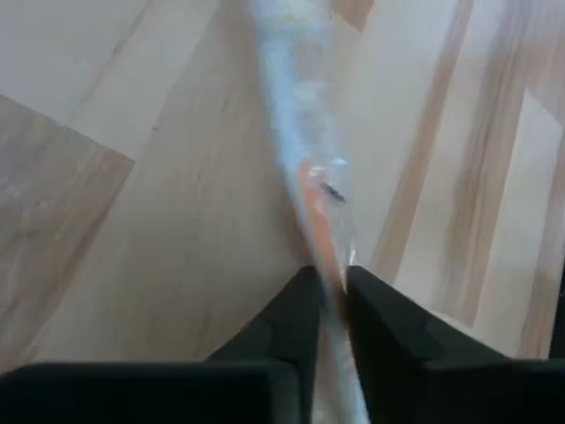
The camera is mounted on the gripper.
[request] What's the camera depth reading for the spot at pixel (371, 284)? (Unit: cm) Leave out the unit.
[reply] 9.0
[request] Tell me the distance from the viewpoint to the spot at pixel (50, 114). (Unit: cm) Leave out the unit.
[reply] 7.4
[request] At what distance from the camera does the spot at pixel (111, 335) appear? (Unit: cm) Leave out the unit.
[reply] 7.5
[request] Roughly how far is the spot at pixel (50, 114) from the spot at pixel (371, 284) in the actual scene? (Unit: cm) Leave out the unit.
[reply] 7.6
[request] If I'm looking through this camera, how far away is the spot at pixel (224, 66)? (Unit: cm) Leave out the unit.
[reply] 8.7
[request] Is it more than 3 cm from the camera to the spot at pixel (261, 351)?
[reply] yes
[request] Is the spot at pixel (365, 273) in excess of 4 cm from the lens?
[reply] yes
